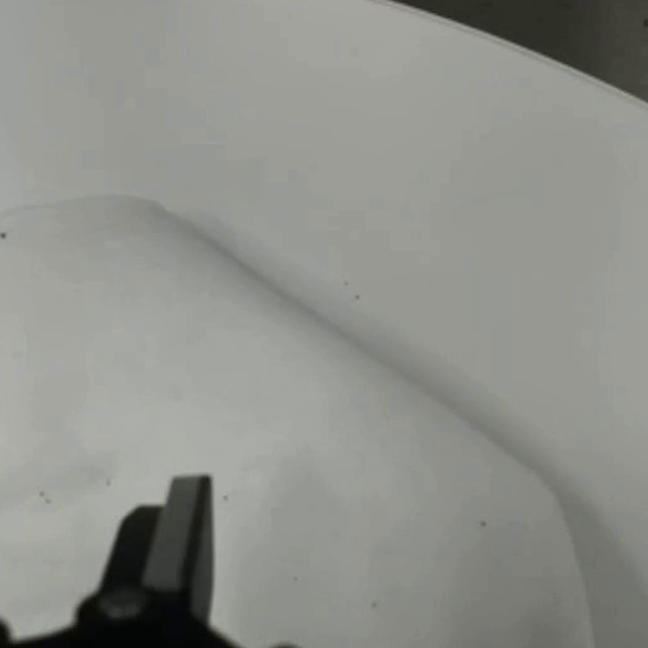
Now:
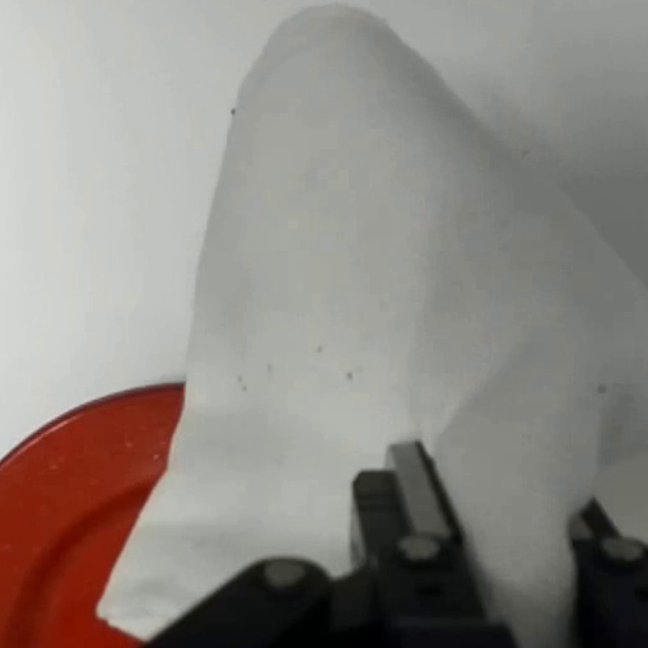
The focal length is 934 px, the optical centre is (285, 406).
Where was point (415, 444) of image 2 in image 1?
moved
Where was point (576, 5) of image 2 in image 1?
[326, 401]
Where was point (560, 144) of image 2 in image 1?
[272, 542]
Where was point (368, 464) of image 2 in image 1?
moved
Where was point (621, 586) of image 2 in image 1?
on the gripper
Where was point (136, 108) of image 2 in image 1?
out of view
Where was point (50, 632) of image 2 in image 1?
out of view
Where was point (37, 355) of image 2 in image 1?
out of view
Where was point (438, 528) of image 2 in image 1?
on the gripper
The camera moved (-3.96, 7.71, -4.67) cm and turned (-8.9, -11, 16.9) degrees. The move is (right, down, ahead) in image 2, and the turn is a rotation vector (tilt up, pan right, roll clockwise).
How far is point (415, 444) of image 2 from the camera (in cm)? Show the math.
In image 1: it moved, so can't triangulate
Depth ≈ 16.8 cm
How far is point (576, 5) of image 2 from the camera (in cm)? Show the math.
In image 1: (326, 401)
Lens distortion: small
With the camera's turn undone = (326, 401) rotated by (8.9, 11, -16.9) degrees = (484, 215)
Disparity in y = 215 − 5 = 210 px
Pixels from centre = 215 − 406 = -191 px
Depth = (focal length × move down − pixels from centre × move ahead) / disparity = (934 × 7.71 − (-191) × (-4.67)) / 210 = (7201.14 − 891.97) / 210 = 6309.17 / 210 = 30.0 cm
